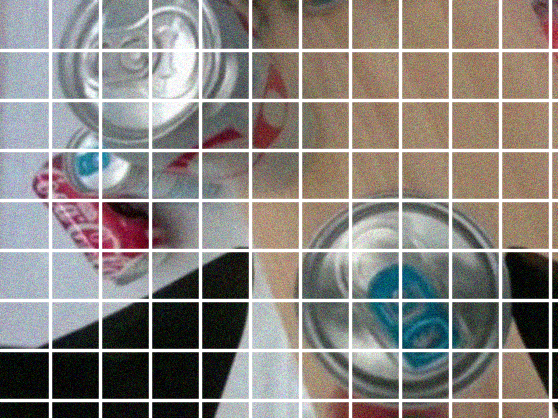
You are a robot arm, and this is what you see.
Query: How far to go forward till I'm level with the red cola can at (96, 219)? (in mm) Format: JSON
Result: {"result_mm": 221}
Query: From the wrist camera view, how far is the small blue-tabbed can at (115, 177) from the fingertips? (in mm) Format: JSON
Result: {"result_mm": 227}
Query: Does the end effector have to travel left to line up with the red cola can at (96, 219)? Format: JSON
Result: {"result": true}
